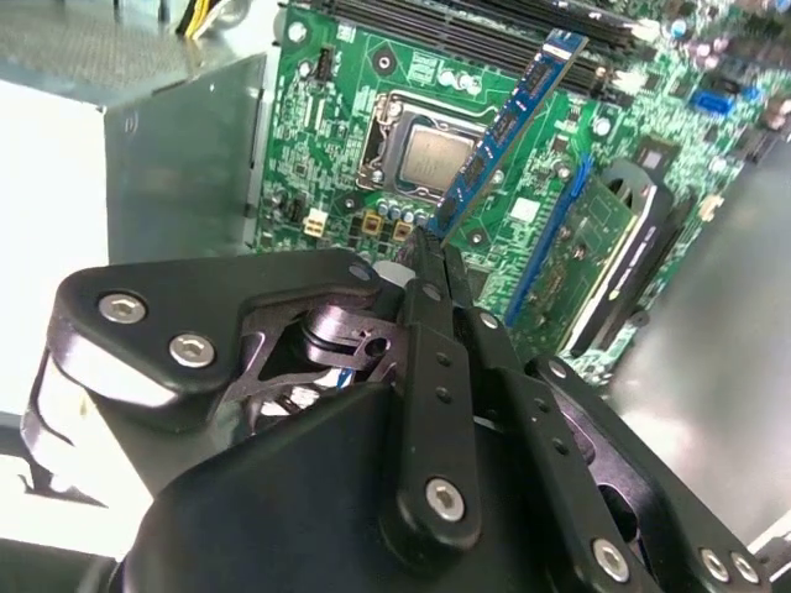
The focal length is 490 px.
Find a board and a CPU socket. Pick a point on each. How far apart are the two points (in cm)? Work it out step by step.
Board: at (344, 73), depth ≈ 23.9 cm
CPU socket: at (418, 145), depth ≈ 25.1 cm
Offset across the image ≈ 4.9 cm
Depth offset = 25.1 - 23.9 = 1.2 cm
Total distance = √(offset across the image² + depth offset²) = √(4.9² + 1.2²) = 5.0 cm
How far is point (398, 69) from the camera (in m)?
0.237
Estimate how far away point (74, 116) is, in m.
0.115
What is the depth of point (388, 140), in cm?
25.2
